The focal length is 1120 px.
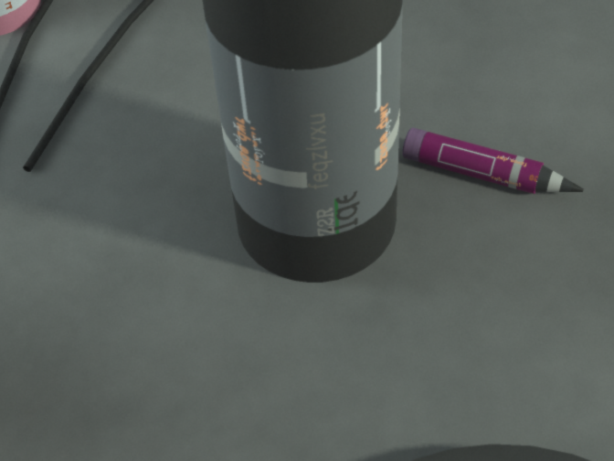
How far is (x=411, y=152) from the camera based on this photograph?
24.80 inches

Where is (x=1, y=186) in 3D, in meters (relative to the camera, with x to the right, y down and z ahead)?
(-0.176, -0.025, 0.644)

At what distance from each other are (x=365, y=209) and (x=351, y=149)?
0.05m

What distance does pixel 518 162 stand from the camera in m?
0.61

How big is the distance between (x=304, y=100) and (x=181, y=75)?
0.739 feet

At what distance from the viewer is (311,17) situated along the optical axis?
0.45 m

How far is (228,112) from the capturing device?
51.7cm

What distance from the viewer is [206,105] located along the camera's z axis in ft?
2.22

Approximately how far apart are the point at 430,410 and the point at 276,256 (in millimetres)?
112

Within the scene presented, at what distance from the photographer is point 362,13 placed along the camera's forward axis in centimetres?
45.6

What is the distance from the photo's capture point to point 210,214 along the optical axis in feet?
2.05

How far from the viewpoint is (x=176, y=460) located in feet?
1.75

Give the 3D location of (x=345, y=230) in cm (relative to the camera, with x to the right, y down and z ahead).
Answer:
(1.9, 0.0, 56.2)

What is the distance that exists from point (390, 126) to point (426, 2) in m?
0.22

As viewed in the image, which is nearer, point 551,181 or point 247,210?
point 247,210

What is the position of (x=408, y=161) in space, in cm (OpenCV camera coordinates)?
(5.8, -3.9, 64.1)

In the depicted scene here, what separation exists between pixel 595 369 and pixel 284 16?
0.24m

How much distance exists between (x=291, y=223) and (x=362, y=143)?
6.2 centimetres

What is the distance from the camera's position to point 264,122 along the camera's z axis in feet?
1.64
